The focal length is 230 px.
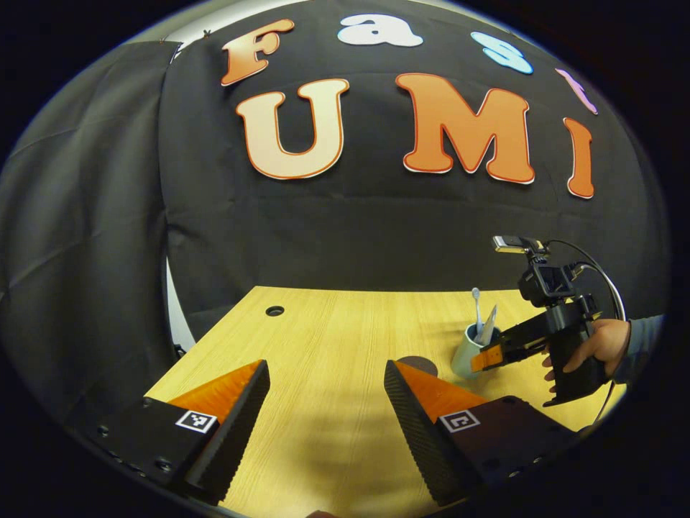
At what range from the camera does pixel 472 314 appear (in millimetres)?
591

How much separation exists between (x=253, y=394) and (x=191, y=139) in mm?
796

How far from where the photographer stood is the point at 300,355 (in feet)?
1.56

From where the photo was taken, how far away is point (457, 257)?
0.64 meters

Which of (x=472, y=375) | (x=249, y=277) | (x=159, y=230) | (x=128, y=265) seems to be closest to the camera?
(x=472, y=375)

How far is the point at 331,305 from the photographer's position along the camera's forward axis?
0.68 m

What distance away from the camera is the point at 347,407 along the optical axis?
1.092 ft

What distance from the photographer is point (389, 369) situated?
0.483ft

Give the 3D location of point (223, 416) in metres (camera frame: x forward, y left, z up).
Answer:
(0.070, 0.053, -0.082)

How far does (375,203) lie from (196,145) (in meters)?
0.60

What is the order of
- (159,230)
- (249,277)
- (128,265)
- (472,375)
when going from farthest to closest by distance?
(249,277) → (159,230) → (128,265) → (472,375)

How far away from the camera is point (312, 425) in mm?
290

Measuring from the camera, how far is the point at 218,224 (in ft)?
2.16

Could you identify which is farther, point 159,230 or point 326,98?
point 159,230

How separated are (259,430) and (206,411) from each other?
33.0 centimetres

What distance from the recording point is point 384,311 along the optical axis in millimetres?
651

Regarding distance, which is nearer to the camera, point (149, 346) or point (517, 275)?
point (149, 346)

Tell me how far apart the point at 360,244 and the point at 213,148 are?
0.58 m

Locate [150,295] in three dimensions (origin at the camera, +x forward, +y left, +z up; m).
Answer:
(0.518, 0.601, -0.126)

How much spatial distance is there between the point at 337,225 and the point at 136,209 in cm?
61.7

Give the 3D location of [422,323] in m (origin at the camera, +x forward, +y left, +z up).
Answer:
(0.583, -0.214, -0.197)

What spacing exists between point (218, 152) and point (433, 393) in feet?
2.60
